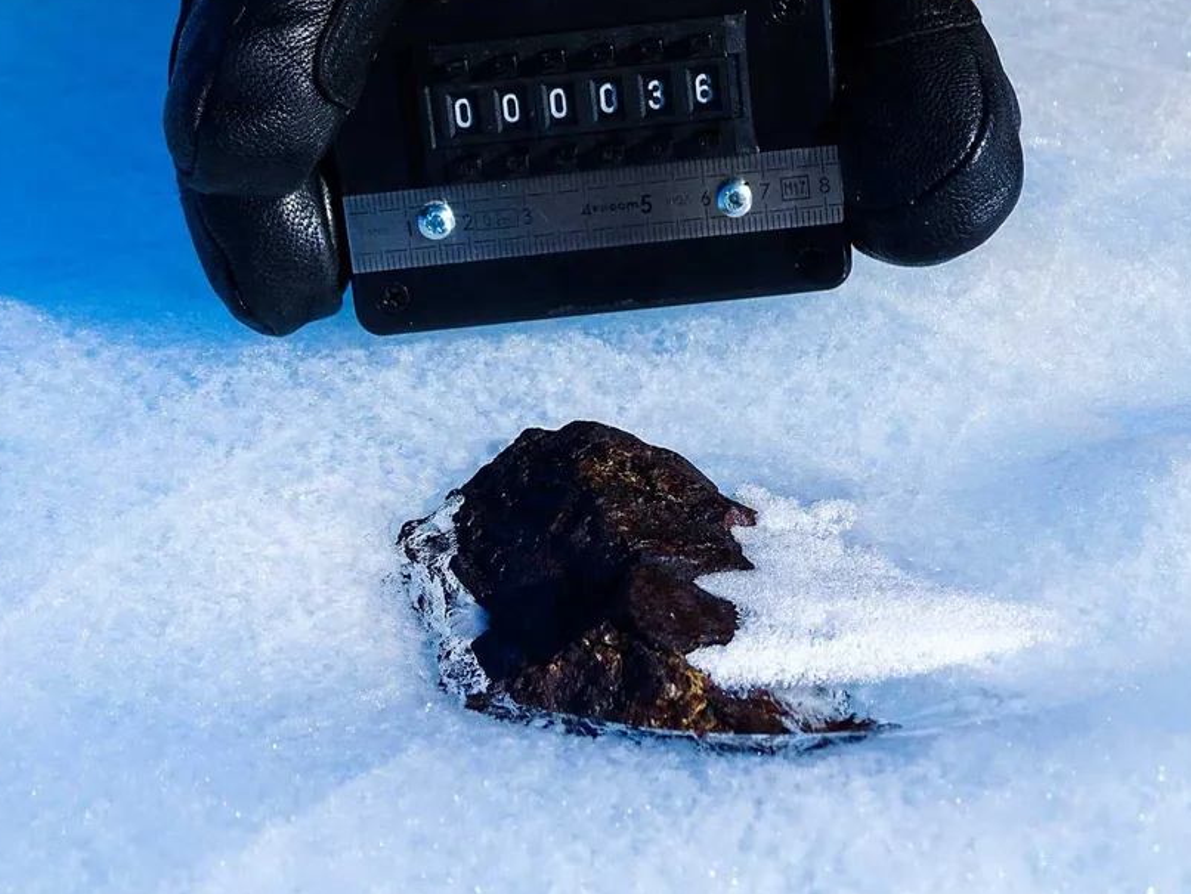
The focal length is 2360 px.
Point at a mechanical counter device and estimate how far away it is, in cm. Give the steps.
Pixel: (597, 152)
Endpoints: (345, 201), (832, 99)
Size in the image = sqrt((832 - 345)**2 + (201 - 99)**2) = 498 px
Real size ~ 8.4 cm
Distance = focal length * real size / size in the image = 2360 * 8.4 / 498 = 39.8 cm
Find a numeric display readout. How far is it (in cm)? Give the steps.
Pixel: (585, 98)
Endpoints: (429, 118), (742, 80)
Size in the image = sqrt((742 - 429)**2 + (118 - 80)**2) = 315 px
Real size ~ 5.3 cm
Distance = focal length * real size / size in the image = 2360 * 5.3 / 315 = 39.7 cm
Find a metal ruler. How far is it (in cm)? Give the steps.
Pixel: (593, 209)
Endpoints: (349, 235), (841, 182)
Size in the image = sqrt((841 - 349)**2 + (235 - 182)**2) = 495 px
Real size ~ 8.4 cm
Distance = focal length * real size / size in the image = 2360 * 8.4 / 495 = 40.0 cm
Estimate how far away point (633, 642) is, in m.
0.362
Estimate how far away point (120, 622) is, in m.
0.393
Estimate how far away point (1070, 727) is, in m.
0.363
